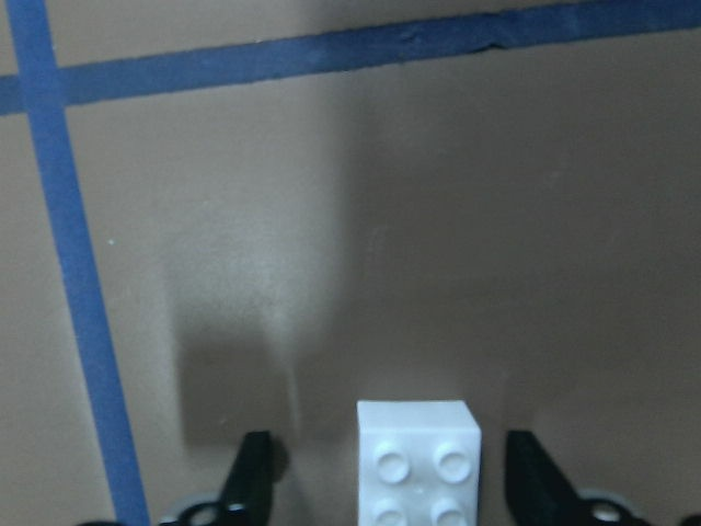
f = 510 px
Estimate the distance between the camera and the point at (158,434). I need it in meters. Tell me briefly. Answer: About 0.151m.
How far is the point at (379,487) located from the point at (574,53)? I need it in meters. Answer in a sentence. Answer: That's roughly 0.130m.
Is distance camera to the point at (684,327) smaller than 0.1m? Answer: no
